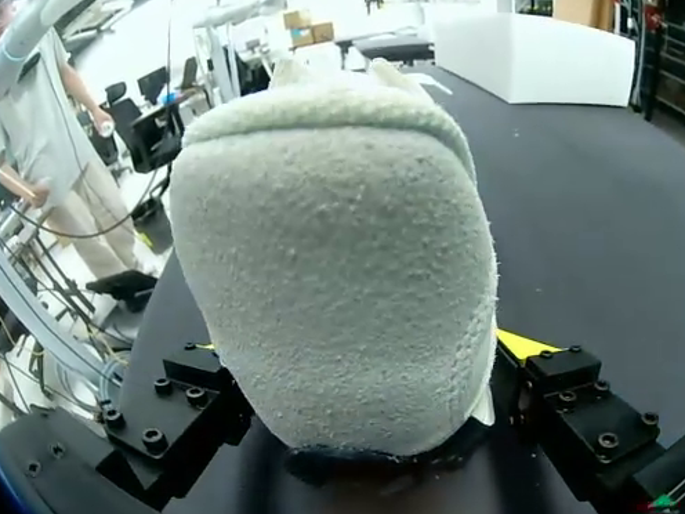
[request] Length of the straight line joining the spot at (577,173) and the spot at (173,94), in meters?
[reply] Approx. 2.017 m.
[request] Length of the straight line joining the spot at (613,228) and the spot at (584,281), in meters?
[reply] Approx. 0.067 m.
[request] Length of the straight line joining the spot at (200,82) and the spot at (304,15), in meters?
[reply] Approx. 2.257 m.
